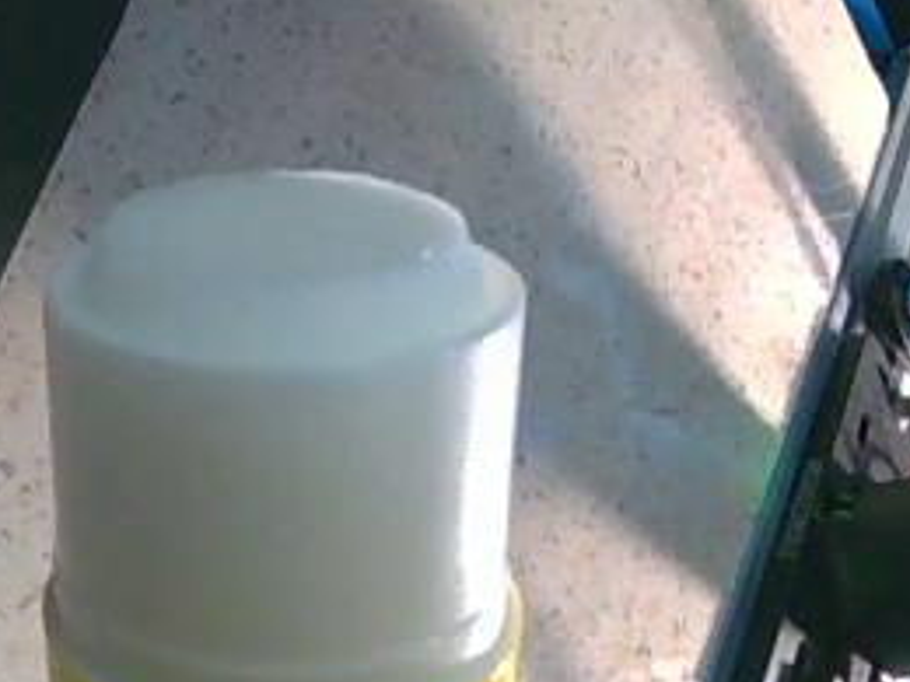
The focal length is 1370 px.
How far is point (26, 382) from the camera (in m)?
0.232
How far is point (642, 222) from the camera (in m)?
0.404
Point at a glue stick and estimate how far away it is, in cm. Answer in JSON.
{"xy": [285, 347], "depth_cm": 5.9}
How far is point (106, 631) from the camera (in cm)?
6.5
